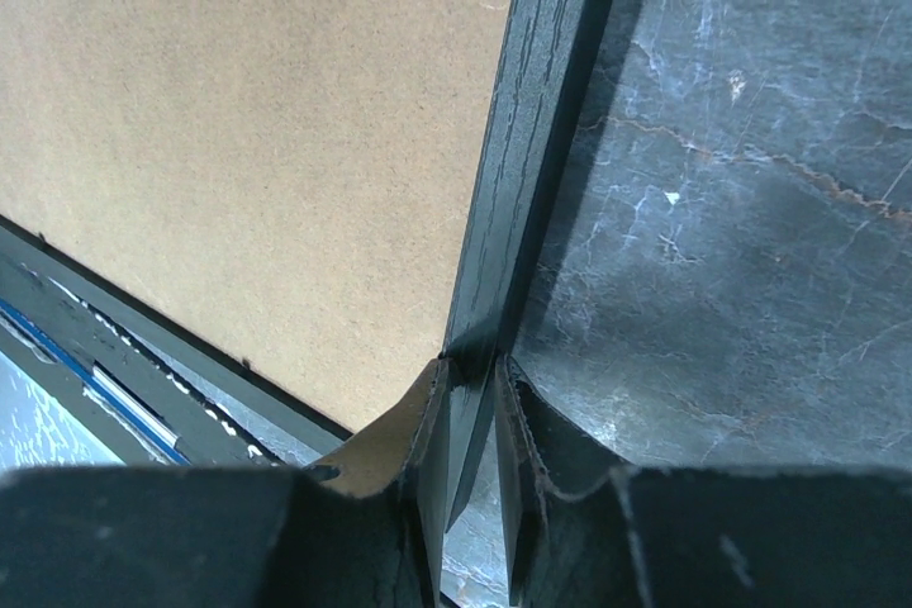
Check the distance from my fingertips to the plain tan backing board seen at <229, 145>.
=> 10.3cm
